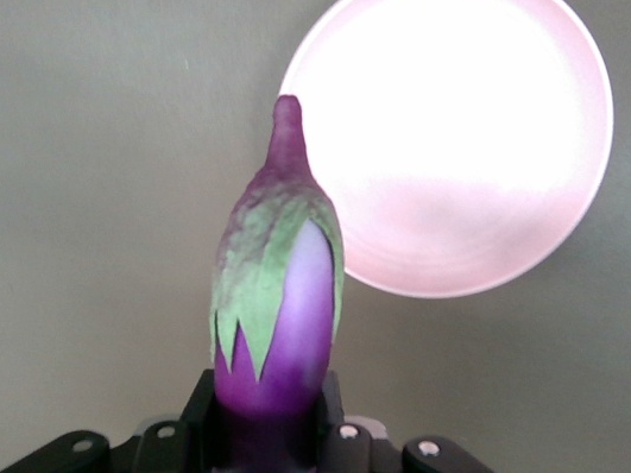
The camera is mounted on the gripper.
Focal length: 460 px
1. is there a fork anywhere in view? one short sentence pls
No, there's no fork in view.
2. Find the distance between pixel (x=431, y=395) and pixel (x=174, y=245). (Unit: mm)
220
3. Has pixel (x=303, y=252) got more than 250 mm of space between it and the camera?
no
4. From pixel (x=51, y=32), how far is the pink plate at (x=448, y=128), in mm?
275
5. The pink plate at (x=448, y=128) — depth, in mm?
299
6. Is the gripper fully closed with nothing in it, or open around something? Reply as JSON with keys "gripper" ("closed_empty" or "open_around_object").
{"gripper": "open_around_object"}
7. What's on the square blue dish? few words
It's round and pink, and looks empty.
